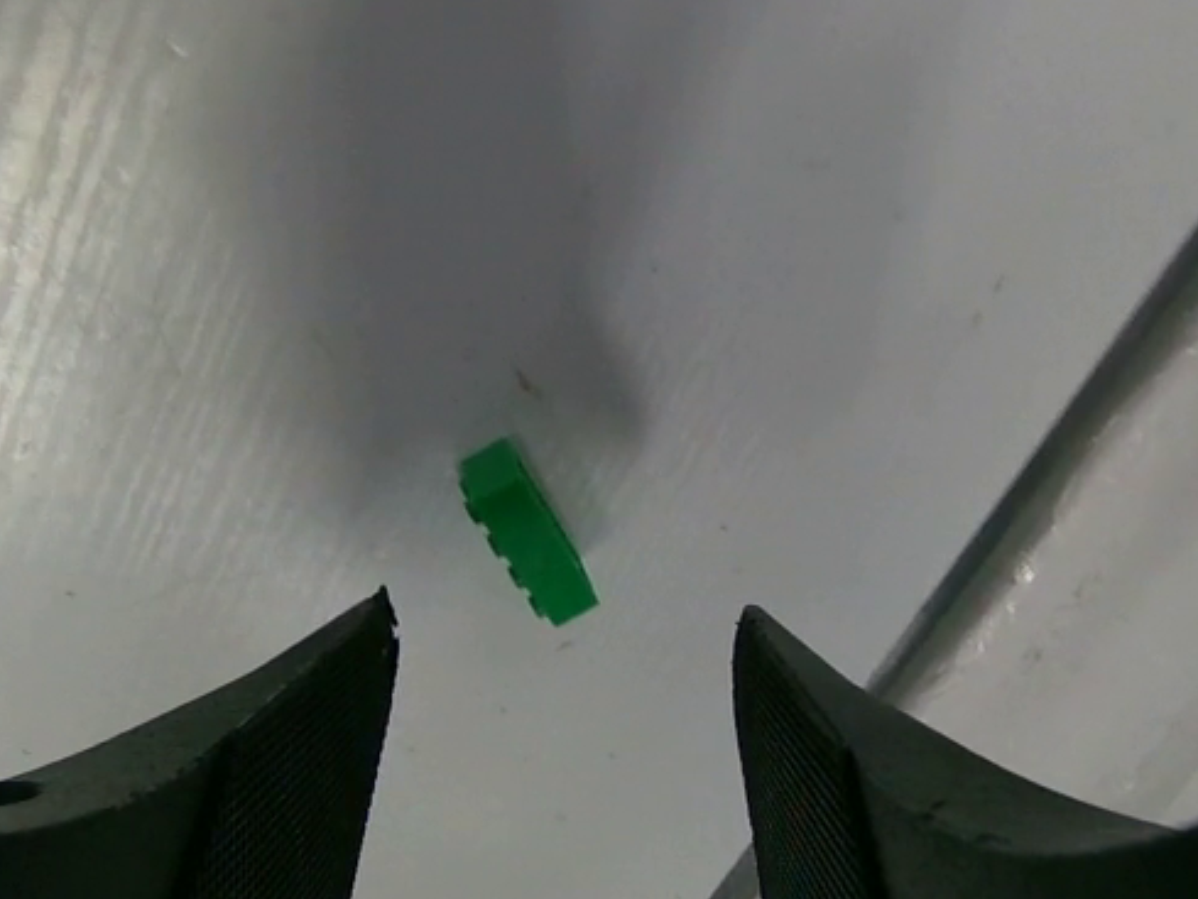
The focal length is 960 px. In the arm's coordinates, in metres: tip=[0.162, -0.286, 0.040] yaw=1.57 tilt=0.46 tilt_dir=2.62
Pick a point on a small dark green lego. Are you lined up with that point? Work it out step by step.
Small dark green lego: at (527, 532)
Where the gripper would land: (535, 547)
Offset right in the picture ~ -0.001 m
Offset up in the picture ~ 0.003 m
Picture right, in the arm's axes = (cos(yaw), sin(yaw)) = (cos(1.57), sin(1.57)) = (0.001, 1.000)
Picture up, in the arm's axes = (-sin(yaw), cos(yaw)) = (-1.000, 0.001)
Move = offset right * picture right + offset up * picture up = -0.001 * (0.001, 1.000) + 0.003 * (-1.000, 0.001) = (-0.003, -0.001) m
Target = tip + move = (0.162, -0.286) + (-0.003, -0.001) = (0.159, -0.287) m
Distance to move = sqrt((-0.003)**2 + (-0.001)**2) = 0.003 m
Lined up (within 0.02 m)? 0.003 < 0.02, so yes
